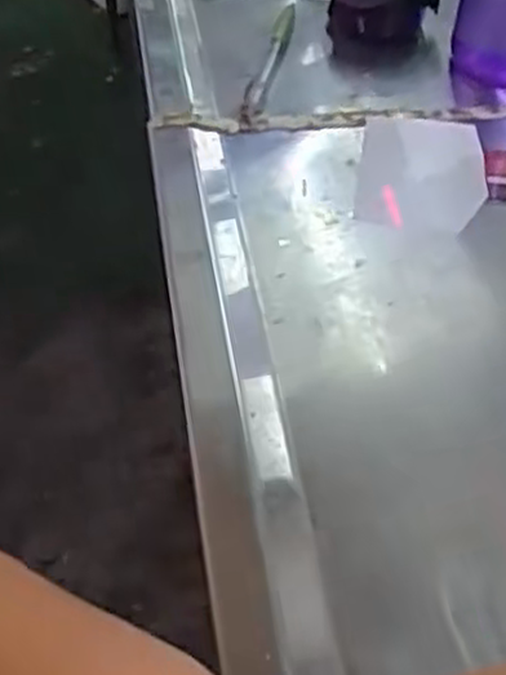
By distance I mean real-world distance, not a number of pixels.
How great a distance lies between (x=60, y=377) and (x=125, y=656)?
86.6 cm

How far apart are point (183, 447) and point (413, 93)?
0.59m

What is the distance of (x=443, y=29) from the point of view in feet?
1.93

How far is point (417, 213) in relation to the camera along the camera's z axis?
50.7 centimetres

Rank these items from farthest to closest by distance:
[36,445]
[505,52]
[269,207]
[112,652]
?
[36,445], [505,52], [269,207], [112,652]

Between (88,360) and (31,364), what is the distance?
0.232 ft

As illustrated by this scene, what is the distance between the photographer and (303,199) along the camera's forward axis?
51.1 centimetres

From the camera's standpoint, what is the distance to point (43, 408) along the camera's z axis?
1.12m

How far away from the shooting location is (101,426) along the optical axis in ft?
3.60

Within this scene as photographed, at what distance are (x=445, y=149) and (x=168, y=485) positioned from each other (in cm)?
63.1

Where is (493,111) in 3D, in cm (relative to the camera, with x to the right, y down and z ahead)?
(15.4, -14.4, 57.2)

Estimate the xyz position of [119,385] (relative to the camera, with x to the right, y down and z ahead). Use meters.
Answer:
(-0.158, 0.056, 1.105)

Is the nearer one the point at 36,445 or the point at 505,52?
the point at 505,52

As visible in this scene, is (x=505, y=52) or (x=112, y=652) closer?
(x=112, y=652)

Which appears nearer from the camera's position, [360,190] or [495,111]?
[360,190]

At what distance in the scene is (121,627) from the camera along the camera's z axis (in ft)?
0.94

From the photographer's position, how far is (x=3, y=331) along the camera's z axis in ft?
3.74

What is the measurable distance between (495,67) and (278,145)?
0.16m

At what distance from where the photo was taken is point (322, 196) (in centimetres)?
51.3

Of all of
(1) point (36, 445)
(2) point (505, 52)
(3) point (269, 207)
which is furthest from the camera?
(1) point (36, 445)

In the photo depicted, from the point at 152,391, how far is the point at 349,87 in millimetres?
583

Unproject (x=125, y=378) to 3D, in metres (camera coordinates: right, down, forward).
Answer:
(-0.150, 0.048, 1.104)

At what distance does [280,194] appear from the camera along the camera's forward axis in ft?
1.68
